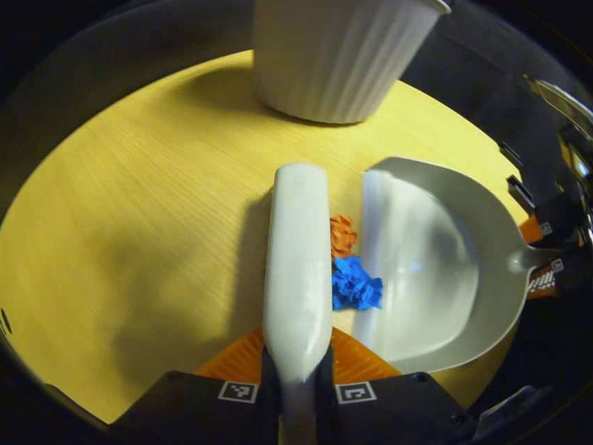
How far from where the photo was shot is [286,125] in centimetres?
23.4

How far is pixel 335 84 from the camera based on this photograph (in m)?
0.186

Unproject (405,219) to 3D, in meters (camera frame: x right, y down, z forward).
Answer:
(0.106, -0.004, 0.197)

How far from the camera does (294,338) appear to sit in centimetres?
9.6

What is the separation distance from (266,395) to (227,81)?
39.8cm

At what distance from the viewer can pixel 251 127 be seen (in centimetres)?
22.4

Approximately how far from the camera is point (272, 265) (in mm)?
119

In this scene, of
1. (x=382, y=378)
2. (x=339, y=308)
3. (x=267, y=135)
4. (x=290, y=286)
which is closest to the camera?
(x=382, y=378)

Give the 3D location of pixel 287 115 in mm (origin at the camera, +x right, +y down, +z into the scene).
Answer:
(-11, -149, 244)

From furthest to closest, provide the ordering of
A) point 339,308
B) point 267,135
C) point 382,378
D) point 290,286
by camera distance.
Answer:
1. point 267,135
2. point 339,308
3. point 290,286
4. point 382,378

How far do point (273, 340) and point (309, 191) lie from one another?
104mm

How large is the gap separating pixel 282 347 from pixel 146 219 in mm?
157

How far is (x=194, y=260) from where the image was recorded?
15.5cm

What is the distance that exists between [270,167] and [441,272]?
20.3 centimetres

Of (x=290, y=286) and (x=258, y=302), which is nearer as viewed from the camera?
(x=290, y=286)

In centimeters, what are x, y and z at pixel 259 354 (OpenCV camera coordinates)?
(-1.9, 7.8, 9.5)

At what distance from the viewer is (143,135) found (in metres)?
0.195

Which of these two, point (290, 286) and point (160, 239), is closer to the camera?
point (290, 286)

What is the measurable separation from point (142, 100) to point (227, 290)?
1.089ft

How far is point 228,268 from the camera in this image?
16.0 centimetres

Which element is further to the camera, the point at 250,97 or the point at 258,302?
the point at 250,97

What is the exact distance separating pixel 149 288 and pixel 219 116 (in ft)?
0.726

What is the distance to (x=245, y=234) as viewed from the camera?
0.173 meters
